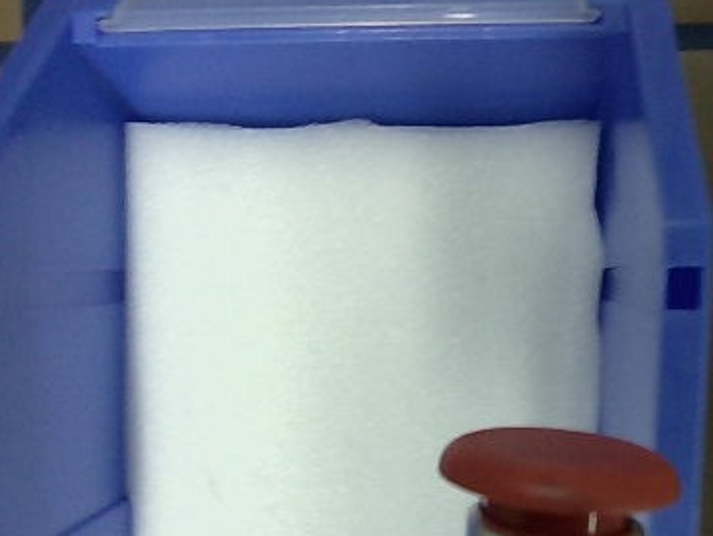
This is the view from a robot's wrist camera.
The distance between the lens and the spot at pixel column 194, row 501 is 34 cm.
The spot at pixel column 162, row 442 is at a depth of 34 cm.
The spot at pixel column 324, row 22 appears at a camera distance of 30 cm.
